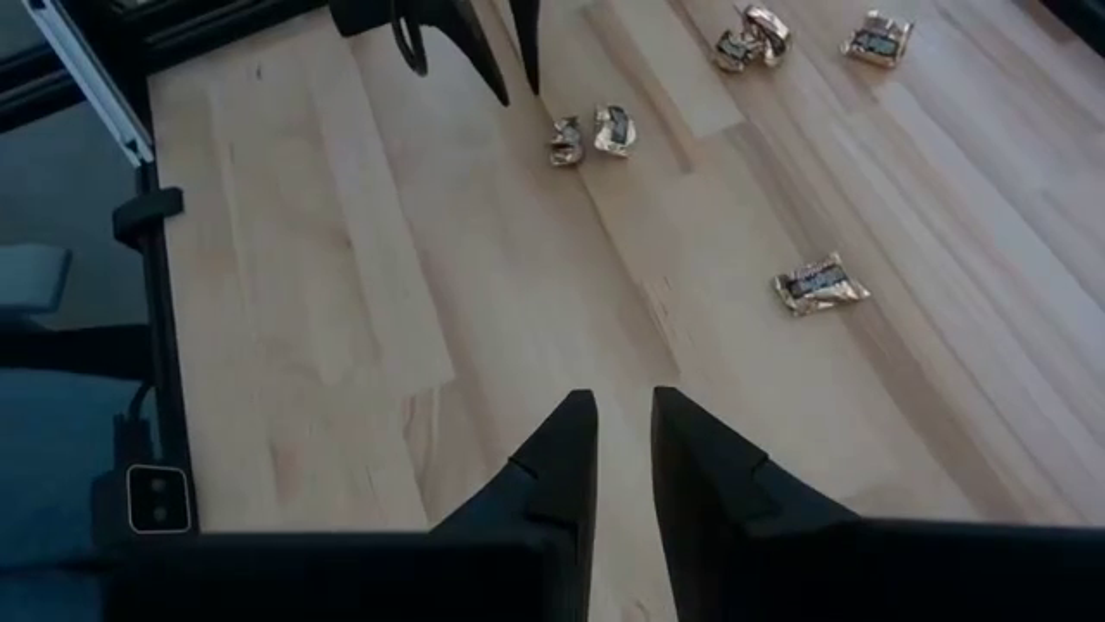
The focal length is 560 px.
Considering only width, is the gold wrapper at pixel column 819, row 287 narrow enough to pass between fingers opened to 20mm? True or false?
false
Give the horizontal direction the gold wrapper has to move in to be centred in the image.
left
with the gold foil candy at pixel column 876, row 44 as reference, is the gold wrapper up or down in the image
down
Would the gold foil candy need to be nudged right or left to be horizontally centred in the image?
left
